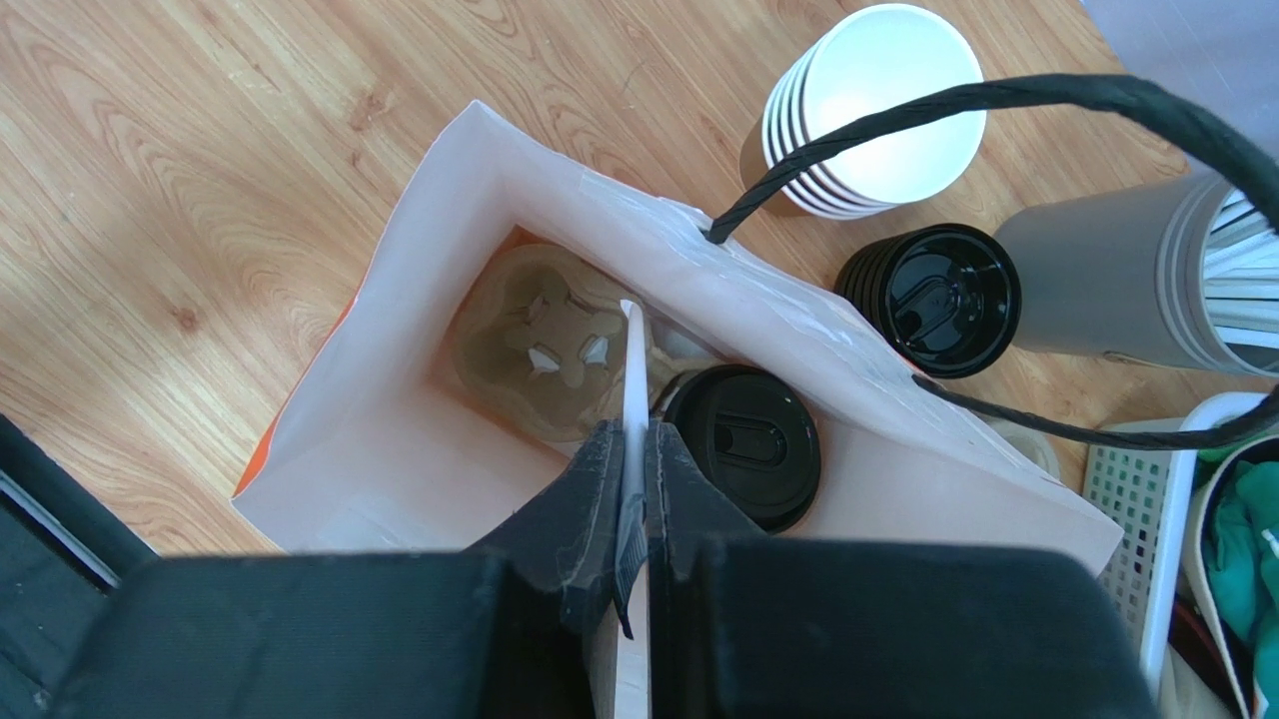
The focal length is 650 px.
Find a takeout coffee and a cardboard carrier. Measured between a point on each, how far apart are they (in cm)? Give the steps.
Takeout coffee: at (746, 445), depth ≈ 31.7 cm
Cardboard carrier: at (545, 348), depth ≈ 41.9 cm
Gap across the image ≈ 12.3 cm
Depth gap = 41.9 - 31.7 = 10.2 cm
Distance = √(gap across the image² + depth gap²) = √(12.3² + 10.2²) = 16.0 cm
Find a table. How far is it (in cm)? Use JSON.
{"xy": [196, 181], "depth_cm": 38.6}
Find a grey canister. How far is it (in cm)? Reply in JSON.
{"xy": [1119, 271], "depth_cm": 34.0}
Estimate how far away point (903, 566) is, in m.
0.03
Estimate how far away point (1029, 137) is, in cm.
45.0
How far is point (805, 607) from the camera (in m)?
0.03
